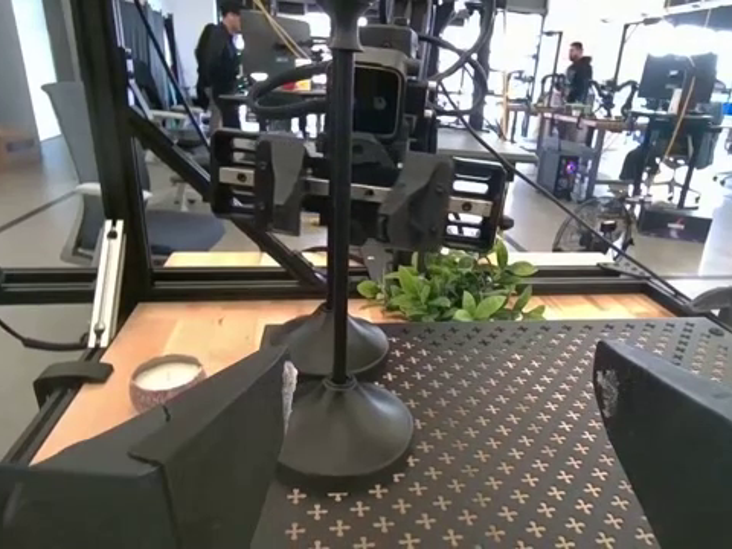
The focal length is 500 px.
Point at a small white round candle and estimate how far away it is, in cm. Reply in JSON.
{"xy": [173, 374], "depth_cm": 44.2}
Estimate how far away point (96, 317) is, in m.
0.547
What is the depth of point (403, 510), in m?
0.184
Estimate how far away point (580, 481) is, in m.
0.202
